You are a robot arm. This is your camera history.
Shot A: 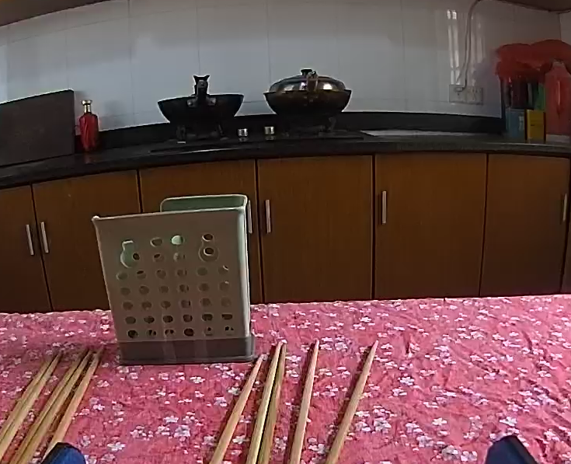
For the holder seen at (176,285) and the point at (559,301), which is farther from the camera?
The point at (559,301).
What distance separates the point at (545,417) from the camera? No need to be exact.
Around 12 inches.
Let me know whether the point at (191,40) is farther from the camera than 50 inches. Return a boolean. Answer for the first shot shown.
True
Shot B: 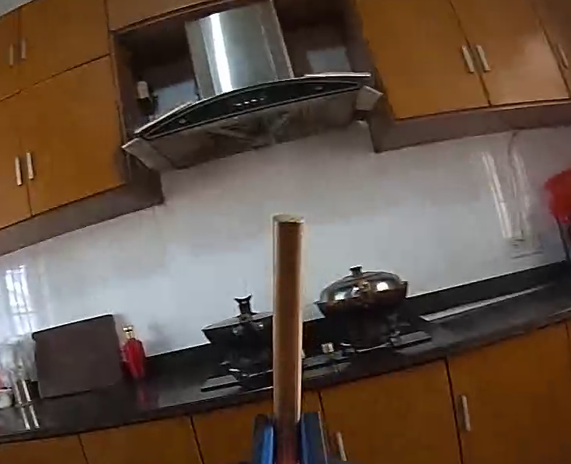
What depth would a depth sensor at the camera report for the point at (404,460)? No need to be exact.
Around 48 inches.
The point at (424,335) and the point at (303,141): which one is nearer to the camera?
The point at (424,335).
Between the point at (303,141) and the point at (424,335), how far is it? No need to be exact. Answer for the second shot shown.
Around 36 inches.
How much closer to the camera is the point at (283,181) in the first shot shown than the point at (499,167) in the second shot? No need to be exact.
15 inches.
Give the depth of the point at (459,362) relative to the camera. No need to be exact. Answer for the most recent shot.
Around 49 inches.
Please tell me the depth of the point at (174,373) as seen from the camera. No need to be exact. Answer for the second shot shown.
Around 67 inches.
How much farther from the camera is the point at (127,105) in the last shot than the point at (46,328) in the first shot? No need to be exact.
46 inches.
